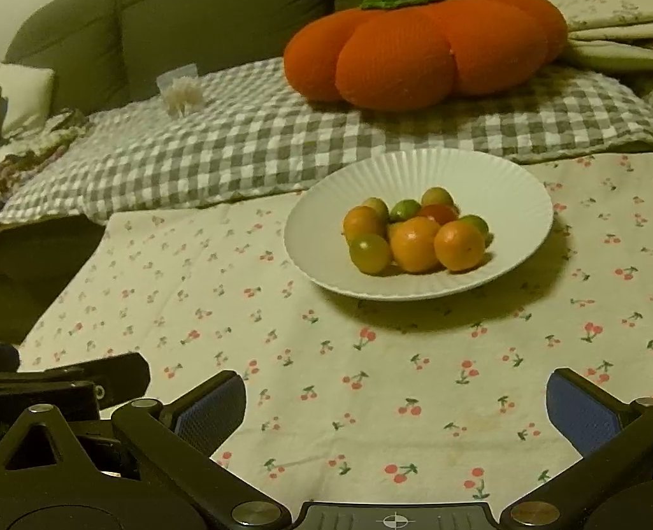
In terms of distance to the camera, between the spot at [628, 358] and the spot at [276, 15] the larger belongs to the spot at [276, 15].
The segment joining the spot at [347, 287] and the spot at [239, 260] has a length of 0.17 m.
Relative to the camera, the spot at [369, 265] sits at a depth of 0.34 m.
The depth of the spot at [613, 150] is 0.40 m.
